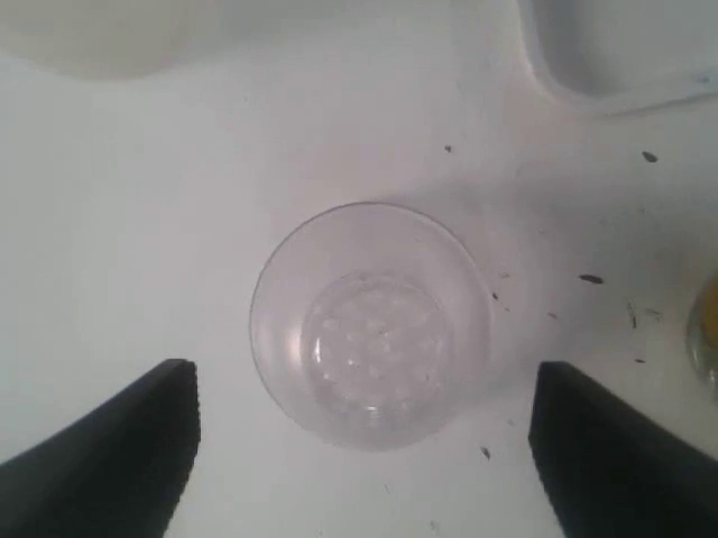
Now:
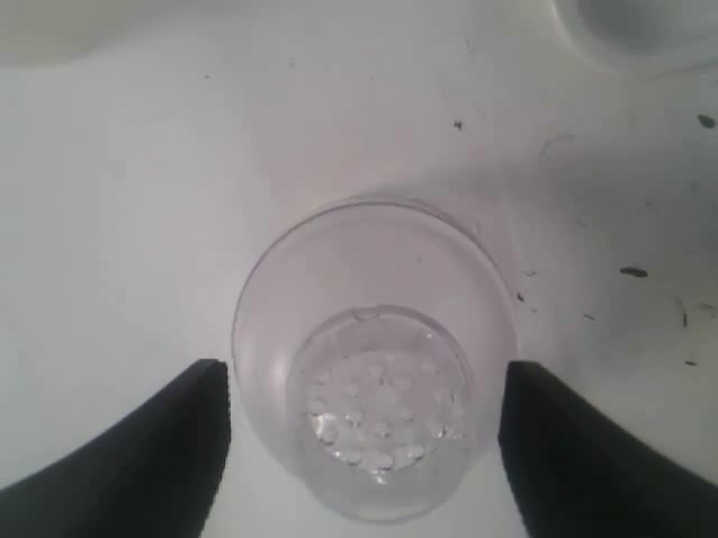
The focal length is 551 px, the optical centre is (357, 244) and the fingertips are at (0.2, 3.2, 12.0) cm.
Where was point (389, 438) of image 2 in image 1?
[382, 380]
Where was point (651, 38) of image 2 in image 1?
[604, 85]
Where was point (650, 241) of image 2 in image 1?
[604, 253]
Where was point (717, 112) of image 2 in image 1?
[659, 150]
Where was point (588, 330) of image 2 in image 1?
[551, 327]
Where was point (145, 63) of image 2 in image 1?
[191, 87]
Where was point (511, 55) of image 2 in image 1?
[492, 96]
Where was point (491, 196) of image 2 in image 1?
[474, 208]
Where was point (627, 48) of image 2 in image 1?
[586, 93]
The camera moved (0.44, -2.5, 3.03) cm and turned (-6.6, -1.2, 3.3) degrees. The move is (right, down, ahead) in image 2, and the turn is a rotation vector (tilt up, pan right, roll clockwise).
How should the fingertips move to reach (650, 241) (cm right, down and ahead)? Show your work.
Same point in image 1: (604, 253)
Lens distortion: small
Without the rotation = (604, 253) rotated by (6.6, 1.2, -3.3) degrees = (618, 174)
Disparity in y = 174 - 241 = -67 px
Pixels from centre = 174 - 244 = -70 px
Depth = (focal length * move down - pixels from centre * move ahead) / disparity = (551 * (-2.5) - (-70) * 3.03) / (-67) = (-1377.5 - (-212.1)) / (-67) = -1165.4 / (-67) = 17.4 cm
Right of the camera = (x - centre x) * depth / focal length = (650 - 357) * 17.4 / 551 = 9.3 cm
Down from the camera = (y - centre y) * depth / focal length = (241 - 244) * 17.4 / 551 = -0.1 cm
From the fingertips = (right, down, depth) - fingertips = (9.3, -0.1, 17.4) - (0.2, 3.2, 12.0) = (9.1, -3.3, 5.4) cm
Between the fingers? no
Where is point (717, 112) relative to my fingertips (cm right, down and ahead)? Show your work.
Same point in image 1: (659, 150)
Lens distortion: small
Without the rotation = (659, 150) rotated by (6.6, 1.2, -3.3) degrees = (675, 63)
Disparity in y = 63 - 112 = -49 px
Pixels from centre = 63 - 244 = -181 px
Depth = (focal length * move down - pixels from centre * move ahead) / disparity = (551 * (-2.5) - (-181) * 3.03) / (-49) = (-1377.5 - (-548.43)) / (-49) = -829.07 / (-49) = 16.9 cm
Right of the camera = (x - centre x) * depth / focal length = (717 - 357) * 16.9 / 551 = 11.0 cm
Down from the camera = (y - centre y) * depth / focal length = (112 - 244) * 16.9 / 551 = -4.0 cm
From the fingertips = (right, down, depth) - fingertips = (11.0, -4.0, 16.9) - (0.2, 3.2, 12.0) = (10.8, -7.2, 4.9) cm
Between the fingers? no
